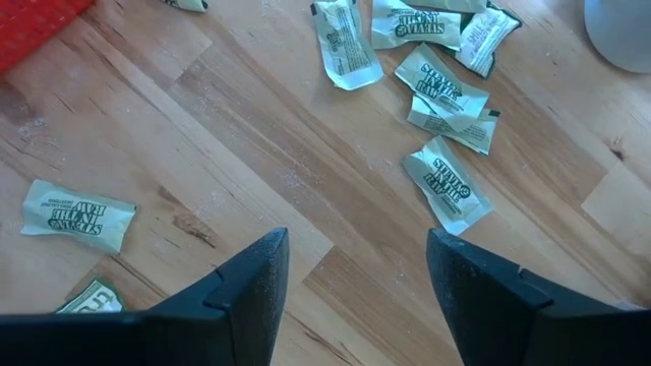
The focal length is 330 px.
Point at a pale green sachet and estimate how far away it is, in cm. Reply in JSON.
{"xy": [84, 217], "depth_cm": 19.6}
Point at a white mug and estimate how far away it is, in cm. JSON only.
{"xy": [617, 24], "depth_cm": 20.9}
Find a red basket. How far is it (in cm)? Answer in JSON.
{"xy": [33, 18], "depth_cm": 18.2}
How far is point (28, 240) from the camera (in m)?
0.20
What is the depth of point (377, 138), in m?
0.22
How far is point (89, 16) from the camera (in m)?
0.20
